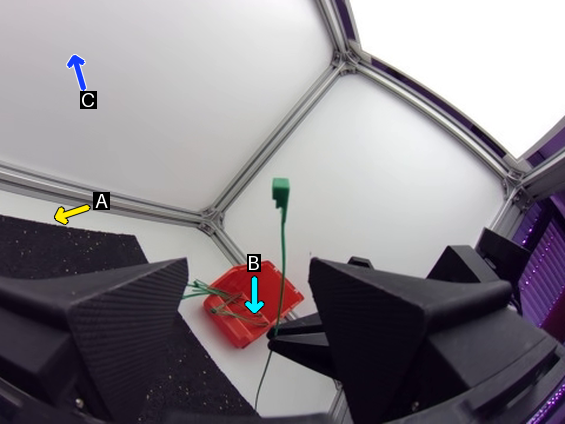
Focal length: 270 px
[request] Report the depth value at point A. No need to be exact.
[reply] 38cm.
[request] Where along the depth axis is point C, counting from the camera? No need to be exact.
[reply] 29cm.
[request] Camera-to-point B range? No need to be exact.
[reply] 68cm.
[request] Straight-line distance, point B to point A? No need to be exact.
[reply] 53cm.
